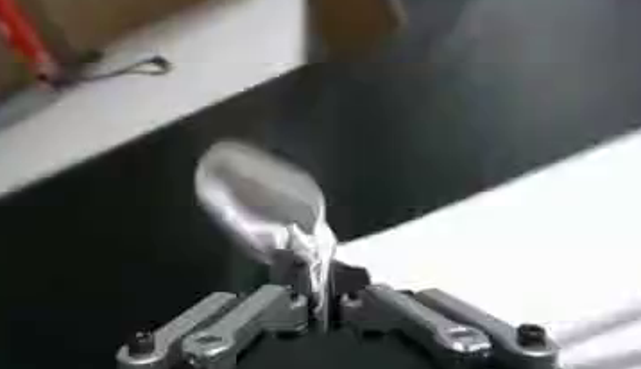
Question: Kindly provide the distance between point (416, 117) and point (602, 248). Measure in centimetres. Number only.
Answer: 20

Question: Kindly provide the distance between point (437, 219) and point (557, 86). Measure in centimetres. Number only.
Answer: 13

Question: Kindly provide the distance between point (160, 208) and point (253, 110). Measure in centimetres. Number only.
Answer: 14

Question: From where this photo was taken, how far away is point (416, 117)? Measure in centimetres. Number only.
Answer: 44

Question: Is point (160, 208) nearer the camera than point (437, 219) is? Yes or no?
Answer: No.

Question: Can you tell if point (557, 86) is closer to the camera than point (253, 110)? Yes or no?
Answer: Yes.

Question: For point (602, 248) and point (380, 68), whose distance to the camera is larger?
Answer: point (380, 68)

